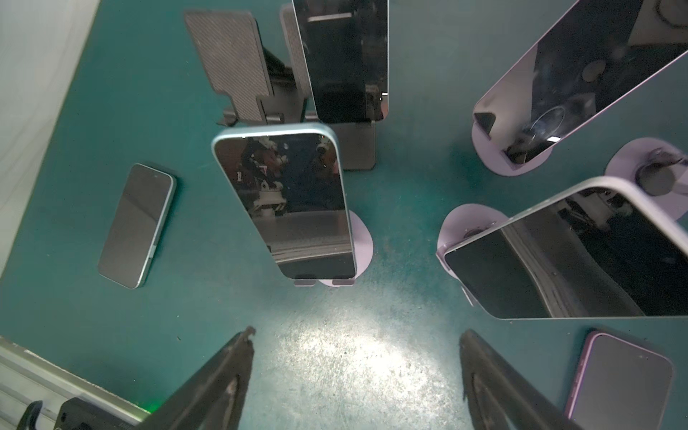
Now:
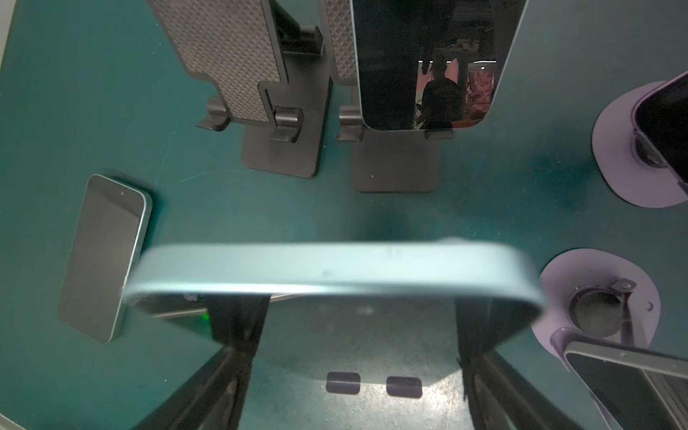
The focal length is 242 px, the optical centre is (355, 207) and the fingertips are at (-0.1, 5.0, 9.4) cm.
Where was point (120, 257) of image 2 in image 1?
[150, 222]
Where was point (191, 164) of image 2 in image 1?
[207, 155]
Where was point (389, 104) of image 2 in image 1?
[332, 105]
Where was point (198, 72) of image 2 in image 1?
[220, 90]
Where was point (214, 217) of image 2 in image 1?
[222, 192]
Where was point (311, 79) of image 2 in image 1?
[291, 97]
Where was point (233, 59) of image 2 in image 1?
[242, 83]
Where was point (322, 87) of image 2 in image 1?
[299, 103]
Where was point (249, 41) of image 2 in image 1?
[251, 72]
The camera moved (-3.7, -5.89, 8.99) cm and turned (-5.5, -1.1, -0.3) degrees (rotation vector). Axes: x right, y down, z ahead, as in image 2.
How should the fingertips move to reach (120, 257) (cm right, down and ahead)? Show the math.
Same point in image 1: (150, 222)
Lens distortion: small
With the camera's turn undone = (150, 222) rotated by (5.5, 1.1, 0.3) degrees = (158, 198)
Disparity in y = 198 − 257 = -59 px
Pixels from centre = 198 − 207 = -9 px
Depth = (focal length × move down − pixels from centre × move ahead) / disparity = (242 × (-5.89) − (-9) × 8.99) / (-59) = (-1425.38 − (-80.91)) / (-59) = -1344.47 / (-59) = 22.8 cm
Right of the camera ≈ -22.4 cm
Down from the camera ≈ 4.4 cm
From the fingertips = (right, down, depth) − fingertips = (-22.4, 4.4, 22.8) − (-0.1, 5.0, 9.4) = (-22.3, -0.6, 13.4) cm
Between the fingers? no
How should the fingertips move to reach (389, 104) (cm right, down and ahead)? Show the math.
Same point in image 1: (332, 105)
Lens distortion: small
With the camera's turn undone = (332, 105) rotated by (5.5, 1.1, 0.3) degrees = (336, 76)
Disparity in x = 336 − 389 = -53 px
Pixels from centre = 336 − 355 = -19 px
Depth = (focal length × move right − pixels from centre × move ahead) / disparity = (242 × (-3.7) − (-19) × 8.99) / (-53) = (-895.4 − (-170.81)) / (-53) = -724.59 / (-53) = 13.7 cm
Right of the camera ≈ 1.9 cm
Down from the camera ≈ -5.5 cm
From the fingertips = (right, down, depth) − fingertips = (1.9, -5.5, 13.7) − (-0.1, 5.0, 9.4) = (2.0, -10.5, 4.3) cm
Between the fingers? no
